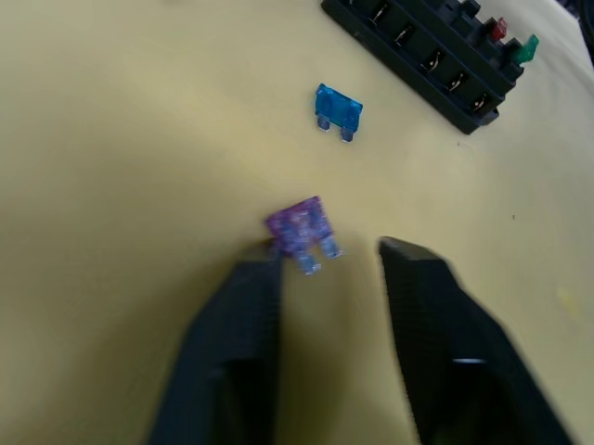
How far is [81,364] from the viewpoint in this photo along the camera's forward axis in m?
0.073

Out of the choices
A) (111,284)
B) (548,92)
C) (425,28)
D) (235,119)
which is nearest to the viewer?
(111,284)

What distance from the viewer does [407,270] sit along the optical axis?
7.8 centimetres

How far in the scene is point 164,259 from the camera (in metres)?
0.089

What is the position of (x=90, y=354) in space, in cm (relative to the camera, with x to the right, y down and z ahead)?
(-4.2, 2.7, 7.4)

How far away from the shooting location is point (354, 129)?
0.133 metres

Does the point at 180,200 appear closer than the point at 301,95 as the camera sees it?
Yes

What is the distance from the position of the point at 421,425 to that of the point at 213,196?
73 millimetres

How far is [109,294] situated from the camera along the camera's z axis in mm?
80

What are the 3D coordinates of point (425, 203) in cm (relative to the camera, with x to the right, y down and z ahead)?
(4.9, -0.6, 14.1)

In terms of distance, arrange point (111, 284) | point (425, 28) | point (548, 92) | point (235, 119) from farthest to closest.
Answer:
point (548, 92) > point (425, 28) > point (235, 119) > point (111, 284)

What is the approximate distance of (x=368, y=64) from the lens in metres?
0.168

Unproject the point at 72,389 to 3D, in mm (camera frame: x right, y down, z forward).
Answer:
(-44, 33, 71)

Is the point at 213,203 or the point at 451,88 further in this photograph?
the point at 451,88

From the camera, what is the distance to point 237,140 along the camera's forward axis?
0.111 m

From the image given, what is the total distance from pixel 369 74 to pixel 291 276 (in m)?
0.109

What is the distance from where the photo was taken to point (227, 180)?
10.4 cm

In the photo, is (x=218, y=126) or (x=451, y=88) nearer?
(x=218, y=126)

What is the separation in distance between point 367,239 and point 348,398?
4.7cm

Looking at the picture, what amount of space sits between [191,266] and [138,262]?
0.012 m

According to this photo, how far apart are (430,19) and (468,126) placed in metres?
0.052

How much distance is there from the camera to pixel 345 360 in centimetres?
9.2
